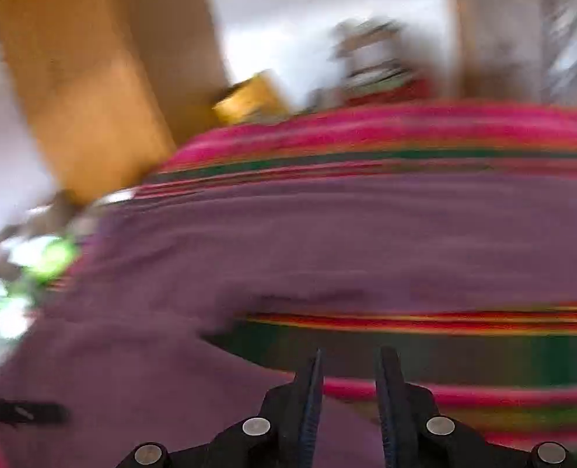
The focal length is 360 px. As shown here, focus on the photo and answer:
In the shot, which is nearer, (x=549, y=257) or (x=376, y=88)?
(x=549, y=257)

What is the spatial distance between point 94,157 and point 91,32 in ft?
1.709

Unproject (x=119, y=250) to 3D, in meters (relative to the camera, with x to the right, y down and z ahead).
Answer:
(-0.207, 0.016, 0.403)

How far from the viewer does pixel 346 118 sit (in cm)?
55.4

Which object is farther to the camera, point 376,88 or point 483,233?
point 376,88

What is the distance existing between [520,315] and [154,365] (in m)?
0.263

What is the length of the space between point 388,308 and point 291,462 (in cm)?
17.8

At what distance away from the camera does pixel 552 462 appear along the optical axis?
48mm

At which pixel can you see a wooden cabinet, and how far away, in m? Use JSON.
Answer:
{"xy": [80, 56], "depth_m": 1.014}

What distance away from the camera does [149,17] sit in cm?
101.3

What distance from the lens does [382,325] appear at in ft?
0.745

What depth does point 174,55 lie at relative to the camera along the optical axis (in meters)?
1.161

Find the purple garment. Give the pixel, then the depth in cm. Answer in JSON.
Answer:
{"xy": [412, 236], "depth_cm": 27.5}

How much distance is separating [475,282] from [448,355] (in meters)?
0.055

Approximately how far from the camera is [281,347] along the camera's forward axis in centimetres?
23.9

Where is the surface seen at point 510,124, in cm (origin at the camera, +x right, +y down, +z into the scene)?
(29.7, -15.9, 41.1)

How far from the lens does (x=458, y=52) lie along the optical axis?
1133mm

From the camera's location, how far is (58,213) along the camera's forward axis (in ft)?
4.994

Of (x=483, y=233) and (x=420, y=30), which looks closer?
(x=483, y=233)
